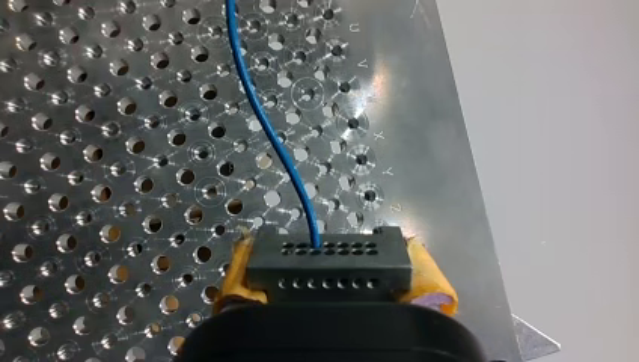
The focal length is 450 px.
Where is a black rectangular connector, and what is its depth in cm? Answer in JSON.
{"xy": [356, 270], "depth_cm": 10.7}
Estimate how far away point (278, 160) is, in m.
0.235
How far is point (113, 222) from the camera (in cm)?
22.2
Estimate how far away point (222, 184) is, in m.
0.230
